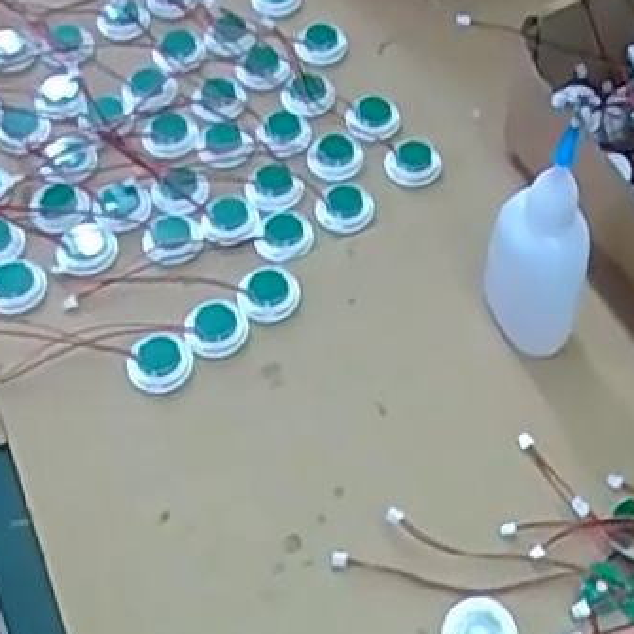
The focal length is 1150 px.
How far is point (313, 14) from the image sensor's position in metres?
0.511

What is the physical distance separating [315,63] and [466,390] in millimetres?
169

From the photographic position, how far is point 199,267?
0.441 m

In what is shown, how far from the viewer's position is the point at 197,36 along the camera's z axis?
50.7 cm

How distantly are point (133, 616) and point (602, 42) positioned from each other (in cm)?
27.1

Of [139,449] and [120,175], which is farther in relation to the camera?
[120,175]

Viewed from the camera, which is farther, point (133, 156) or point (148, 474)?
point (133, 156)

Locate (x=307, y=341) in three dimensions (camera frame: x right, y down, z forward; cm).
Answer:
(-0.3, 0.9, 42.7)

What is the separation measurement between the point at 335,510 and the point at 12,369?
0.407 feet

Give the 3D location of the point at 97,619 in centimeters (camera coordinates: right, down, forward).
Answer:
(-6.8, 9.4, 37.8)

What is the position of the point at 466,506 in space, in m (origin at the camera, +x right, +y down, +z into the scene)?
(0.050, 0.063, 0.391)

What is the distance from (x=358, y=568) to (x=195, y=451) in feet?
0.228

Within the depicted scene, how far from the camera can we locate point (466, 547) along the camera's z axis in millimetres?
383

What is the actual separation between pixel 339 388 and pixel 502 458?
2.47 inches

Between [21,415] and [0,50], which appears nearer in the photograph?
[21,415]

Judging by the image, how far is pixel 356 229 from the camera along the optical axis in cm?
45.3

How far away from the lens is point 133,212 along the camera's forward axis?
18.01 inches

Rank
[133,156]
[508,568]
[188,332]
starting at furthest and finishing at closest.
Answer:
1. [133,156]
2. [188,332]
3. [508,568]

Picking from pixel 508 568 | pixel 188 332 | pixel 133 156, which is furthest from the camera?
pixel 133 156

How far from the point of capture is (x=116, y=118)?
1.569 feet

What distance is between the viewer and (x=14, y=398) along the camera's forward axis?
414 millimetres

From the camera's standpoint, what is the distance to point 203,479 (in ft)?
1.317
